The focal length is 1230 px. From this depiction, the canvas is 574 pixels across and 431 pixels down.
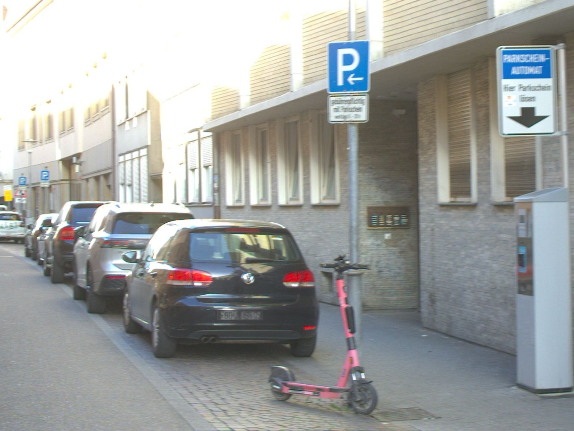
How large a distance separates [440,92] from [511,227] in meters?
2.79

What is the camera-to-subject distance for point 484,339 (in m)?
13.5

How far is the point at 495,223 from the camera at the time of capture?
13.2m

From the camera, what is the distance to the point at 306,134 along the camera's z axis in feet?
70.8

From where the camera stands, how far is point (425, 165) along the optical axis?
17.9m

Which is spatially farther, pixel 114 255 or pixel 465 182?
pixel 114 255

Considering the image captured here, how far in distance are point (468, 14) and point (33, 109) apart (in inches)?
2451

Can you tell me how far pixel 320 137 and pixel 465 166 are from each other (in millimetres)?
5763

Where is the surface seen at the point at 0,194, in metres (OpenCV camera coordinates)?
(-17.50, -1.25, 75.17)

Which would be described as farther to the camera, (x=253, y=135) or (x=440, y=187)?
(x=253, y=135)

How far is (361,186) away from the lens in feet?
59.6

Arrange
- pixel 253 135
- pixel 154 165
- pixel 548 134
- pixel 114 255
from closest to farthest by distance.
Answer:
pixel 548 134 < pixel 114 255 < pixel 253 135 < pixel 154 165

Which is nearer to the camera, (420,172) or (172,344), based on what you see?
(172,344)

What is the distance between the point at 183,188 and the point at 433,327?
16674 millimetres

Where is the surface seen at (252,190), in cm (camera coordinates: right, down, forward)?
(-67, -47, 2371)

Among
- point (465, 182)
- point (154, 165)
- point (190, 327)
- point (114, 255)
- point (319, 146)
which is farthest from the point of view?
point (154, 165)

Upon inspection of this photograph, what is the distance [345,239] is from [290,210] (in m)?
2.81

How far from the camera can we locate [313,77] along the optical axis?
59.3ft

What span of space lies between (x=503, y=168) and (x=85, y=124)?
4530cm

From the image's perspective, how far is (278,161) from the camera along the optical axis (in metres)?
23.3

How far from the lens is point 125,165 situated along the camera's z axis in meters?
41.4

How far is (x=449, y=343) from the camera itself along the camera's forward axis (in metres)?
14.2

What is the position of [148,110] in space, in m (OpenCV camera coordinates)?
(-4.26, -3.21, 37.71)
